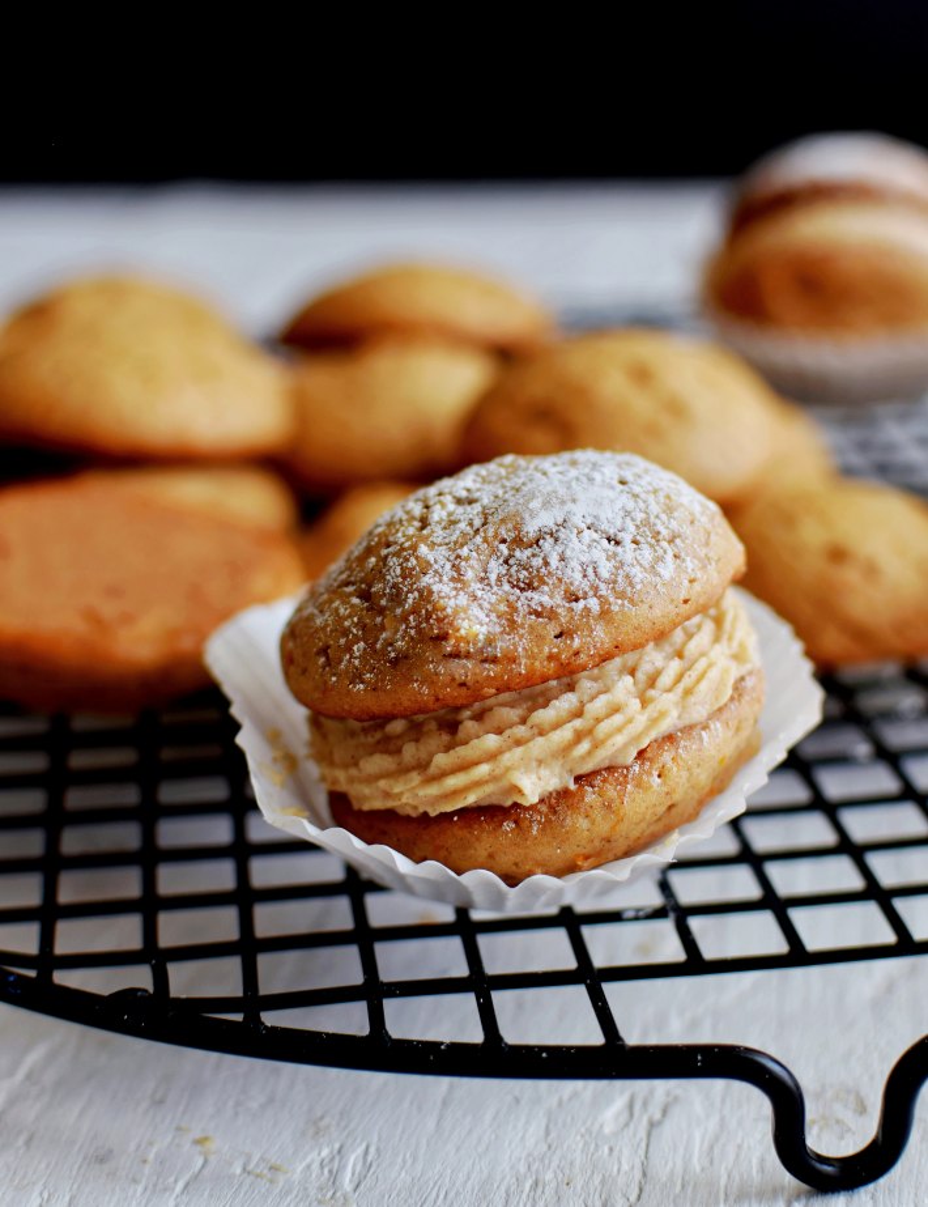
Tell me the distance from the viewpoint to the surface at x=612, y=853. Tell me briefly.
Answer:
Maybe 281 mm.
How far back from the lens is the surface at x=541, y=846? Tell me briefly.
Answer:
Maybe 275 mm.
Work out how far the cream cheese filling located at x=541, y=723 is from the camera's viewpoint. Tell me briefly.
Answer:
272 mm or so.
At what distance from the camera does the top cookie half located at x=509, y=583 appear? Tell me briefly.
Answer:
Roughly 270 mm from the viewpoint.
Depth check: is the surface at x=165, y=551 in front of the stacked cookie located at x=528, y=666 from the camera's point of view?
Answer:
no
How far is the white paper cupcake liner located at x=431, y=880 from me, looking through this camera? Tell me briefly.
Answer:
280 mm.
